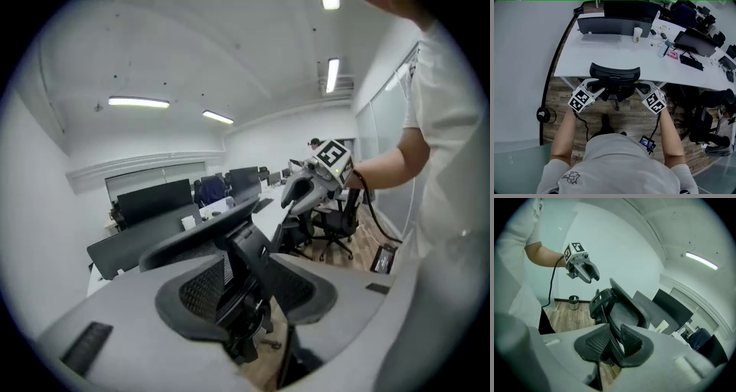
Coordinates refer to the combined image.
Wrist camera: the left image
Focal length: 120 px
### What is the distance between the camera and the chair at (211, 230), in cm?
around 16 cm

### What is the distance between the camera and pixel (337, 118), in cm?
around 280 cm

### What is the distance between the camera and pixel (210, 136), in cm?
around 441 cm

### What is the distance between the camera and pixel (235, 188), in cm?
around 113 cm

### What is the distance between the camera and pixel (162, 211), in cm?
around 88 cm

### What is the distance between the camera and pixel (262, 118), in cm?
around 371 cm

